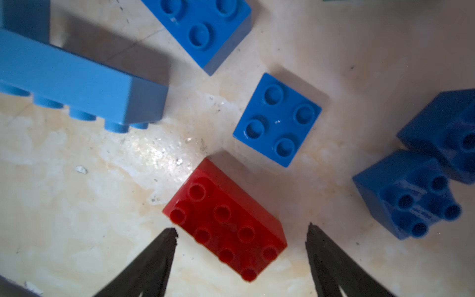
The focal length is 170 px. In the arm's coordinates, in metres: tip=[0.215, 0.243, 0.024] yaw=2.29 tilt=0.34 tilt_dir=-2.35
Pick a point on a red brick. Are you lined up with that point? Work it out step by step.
Red brick: at (224, 229)
Where the gripper would land: (239, 241)
Error right in the picture ≈ -0.008 m
Error up in the picture ≈ 0.012 m
Picture right, in the arm's axes = (cos(yaw), sin(yaw)) = (cos(2.29), sin(2.29)) = (-0.659, 0.752)
Picture up, in the arm's axes = (-sin(yaw), cos(yaw)) = (-0.752, -0.659)
Move = error right · picture right + error up · picture up = -0.008 · (-0.659, 0.752) + 0.012 · (-0.752, -0.659) = (-0.004, -0.014) m
Target = tip + move = (0.215, 0.243) + (-0.004, -0.014) = (0.211, 0.229) m
Distance to move = √((-0.004)² + (-0.014)²) = 0.015 m
Lined up (within 0.02 m)? 0.015 < 0.02, so yes
